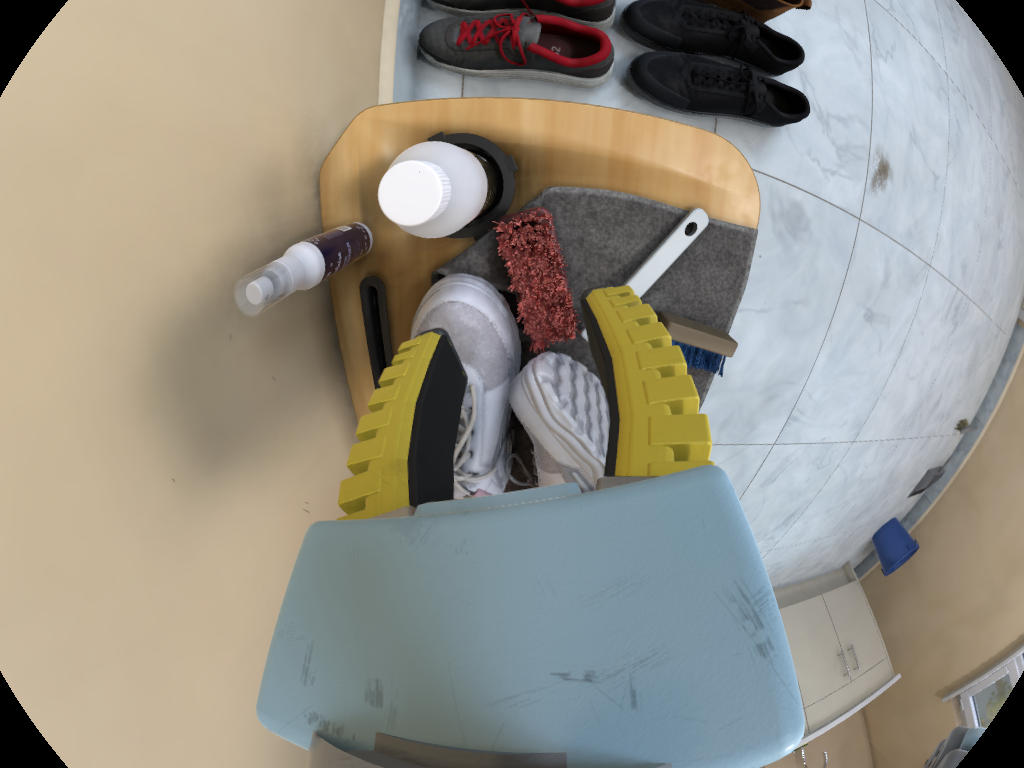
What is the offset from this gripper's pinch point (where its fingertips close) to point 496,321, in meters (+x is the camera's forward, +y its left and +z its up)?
(0.131, 0.015, 0.032)

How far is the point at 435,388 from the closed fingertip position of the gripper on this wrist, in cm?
4.1

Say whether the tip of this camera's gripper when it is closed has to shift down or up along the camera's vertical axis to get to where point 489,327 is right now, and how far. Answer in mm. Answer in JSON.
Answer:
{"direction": "up", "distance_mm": 27}

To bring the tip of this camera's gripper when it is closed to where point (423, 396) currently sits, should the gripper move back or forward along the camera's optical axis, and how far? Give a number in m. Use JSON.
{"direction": "back", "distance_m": 0.032}

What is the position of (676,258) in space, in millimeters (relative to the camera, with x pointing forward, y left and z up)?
(262, -138, 105)

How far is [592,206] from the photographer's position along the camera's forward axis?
0.255 metres

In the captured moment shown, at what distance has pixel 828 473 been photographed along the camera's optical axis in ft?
2.690

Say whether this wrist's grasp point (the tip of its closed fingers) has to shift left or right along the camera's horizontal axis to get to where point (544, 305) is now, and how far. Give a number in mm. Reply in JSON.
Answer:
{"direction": "right", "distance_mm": 23}

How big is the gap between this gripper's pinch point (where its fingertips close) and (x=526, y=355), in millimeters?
195

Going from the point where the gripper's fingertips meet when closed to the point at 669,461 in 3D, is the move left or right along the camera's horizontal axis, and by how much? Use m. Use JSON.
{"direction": "right", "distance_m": 0.027}

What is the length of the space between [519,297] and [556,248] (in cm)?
4.9

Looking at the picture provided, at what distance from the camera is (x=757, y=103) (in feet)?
0.970

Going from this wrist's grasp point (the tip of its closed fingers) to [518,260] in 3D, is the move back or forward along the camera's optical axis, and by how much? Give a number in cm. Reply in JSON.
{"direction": "forward", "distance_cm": 11.4}

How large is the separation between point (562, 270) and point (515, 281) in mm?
37

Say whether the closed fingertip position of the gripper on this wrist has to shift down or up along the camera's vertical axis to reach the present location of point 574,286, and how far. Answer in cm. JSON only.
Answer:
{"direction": "up", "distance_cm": 6.8}

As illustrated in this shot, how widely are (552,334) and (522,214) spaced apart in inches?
4.04

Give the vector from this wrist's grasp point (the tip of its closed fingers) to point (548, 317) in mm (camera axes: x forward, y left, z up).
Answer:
(133, -25, 36)

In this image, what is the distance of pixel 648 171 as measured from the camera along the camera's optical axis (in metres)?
0.237

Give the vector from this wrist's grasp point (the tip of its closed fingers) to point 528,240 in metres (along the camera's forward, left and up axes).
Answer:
(0.119, -0.010, 0.095)

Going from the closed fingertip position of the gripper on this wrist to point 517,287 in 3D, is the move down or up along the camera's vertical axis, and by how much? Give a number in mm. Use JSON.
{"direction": "up", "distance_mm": 57}
